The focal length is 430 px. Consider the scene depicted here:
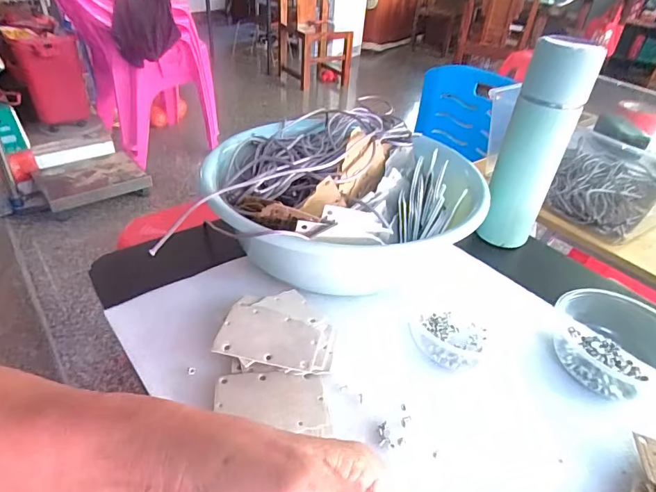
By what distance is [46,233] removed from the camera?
5.930 feet

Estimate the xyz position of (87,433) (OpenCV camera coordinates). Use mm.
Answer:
(-117, 91, 210)

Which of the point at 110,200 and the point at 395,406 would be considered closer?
the point at 395,406

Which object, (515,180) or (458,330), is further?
(515,180)

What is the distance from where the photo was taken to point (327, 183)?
0.386 m

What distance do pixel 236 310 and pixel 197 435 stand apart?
203 mm

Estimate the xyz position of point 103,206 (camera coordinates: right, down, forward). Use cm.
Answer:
(-99.1, -17.3, 190.9)

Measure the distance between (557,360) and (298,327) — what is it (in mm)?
239

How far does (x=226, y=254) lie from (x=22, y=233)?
1712mm

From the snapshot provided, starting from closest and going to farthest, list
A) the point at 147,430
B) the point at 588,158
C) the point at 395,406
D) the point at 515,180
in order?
the point at 147,430
the point at 395,406
the point at 515,180
the point at 588,158

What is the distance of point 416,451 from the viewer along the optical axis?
321 mm

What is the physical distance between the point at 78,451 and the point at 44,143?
222.2 centimetres

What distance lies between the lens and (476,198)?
1.422 feet

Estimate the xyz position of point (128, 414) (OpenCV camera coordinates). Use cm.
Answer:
(-9.8, 8.3, 21.4)

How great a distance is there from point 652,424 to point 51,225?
81.15 inches

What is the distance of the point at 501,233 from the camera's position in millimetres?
545

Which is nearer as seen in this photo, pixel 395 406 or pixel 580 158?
pixel 395 406

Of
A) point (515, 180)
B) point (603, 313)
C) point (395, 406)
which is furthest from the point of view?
point (515, 180)

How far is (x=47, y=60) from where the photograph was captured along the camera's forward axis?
188.6cm

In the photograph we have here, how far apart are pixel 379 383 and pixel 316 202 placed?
6.64 inches

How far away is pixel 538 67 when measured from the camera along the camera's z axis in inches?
17.78

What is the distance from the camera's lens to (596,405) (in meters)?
0.363

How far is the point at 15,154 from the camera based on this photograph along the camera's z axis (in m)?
1.855
